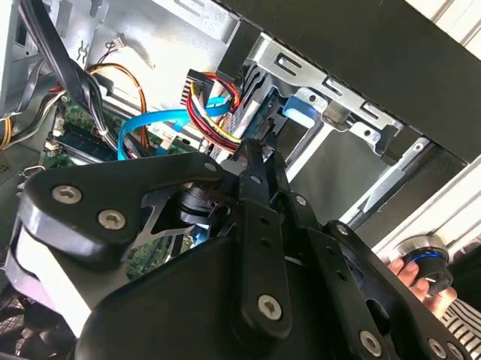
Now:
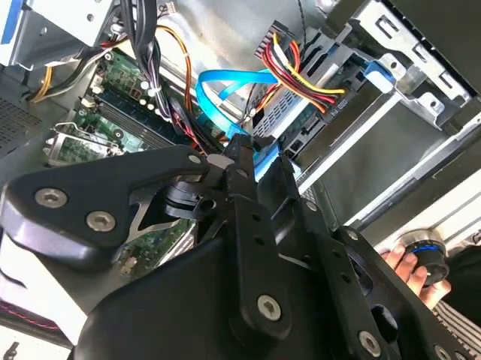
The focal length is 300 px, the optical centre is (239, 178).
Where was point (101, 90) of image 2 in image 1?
[61, 133]
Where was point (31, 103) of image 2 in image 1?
[0, 150]
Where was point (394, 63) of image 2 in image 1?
[313, 96]
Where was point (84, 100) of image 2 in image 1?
[47, 143]
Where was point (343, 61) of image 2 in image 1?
[264, 97]
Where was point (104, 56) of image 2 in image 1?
[60, 99]
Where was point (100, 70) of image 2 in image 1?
[58, 113]
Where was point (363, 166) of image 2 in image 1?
[328, 188]
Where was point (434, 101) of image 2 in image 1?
[368, 130]
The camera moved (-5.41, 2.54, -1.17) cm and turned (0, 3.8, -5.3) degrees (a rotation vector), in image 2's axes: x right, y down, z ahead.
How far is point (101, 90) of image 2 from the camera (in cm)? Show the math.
In image 1: (61, 133)
Lens distortion: small
Without the rotation = (61, 133) rotated by (0, -3.8, 5.3) degrees = (38, 113)
Disparity in x = 38 - 101 = -63 px
Pixels from centre = 38 - 239 = -201 px
Depth = (focal length · move right - pixels from centre · move ahead) / disparity = (300 · (-5.41) - (-201) · (-1.17)) / (-63) = (-1623 - 235.17) / (-63) = -1858.17 / (-63) = 29.5 cm
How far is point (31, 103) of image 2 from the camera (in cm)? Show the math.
In image 1: (0, 150)
Lens distortion: small
Without the rotation = (0, 150) rotated by (0, -3.8, 5.3) degrees = (-30, 124)
Disparity in x = -30 - 31 = -61 px
Pixels from centre = -30 - 239 = -269 px
Depth = (focal length · move right - pixels from centre · move ahead) / disparity = (300 · (-5.41) - (-269) · (-1.17)) / (-61) = (-1623 - 314.73) / (-61) = -1937.73 / (-61) = 31.8 cm
